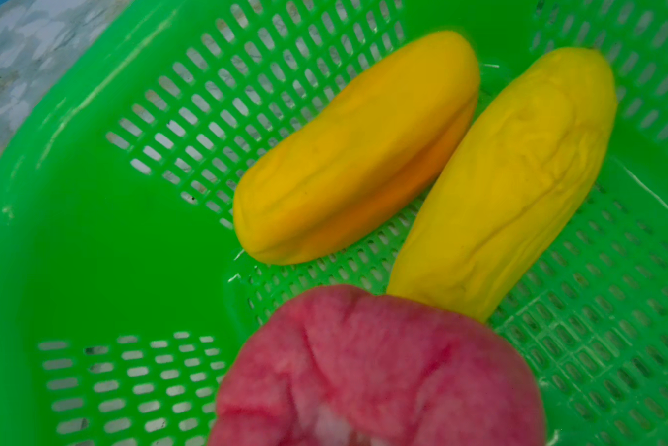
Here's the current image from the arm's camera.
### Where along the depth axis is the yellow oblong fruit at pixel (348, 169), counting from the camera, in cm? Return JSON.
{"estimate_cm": 12.8}

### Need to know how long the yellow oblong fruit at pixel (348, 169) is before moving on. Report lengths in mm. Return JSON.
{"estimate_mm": 119}

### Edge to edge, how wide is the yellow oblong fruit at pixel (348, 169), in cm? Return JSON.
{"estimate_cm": 5.1}

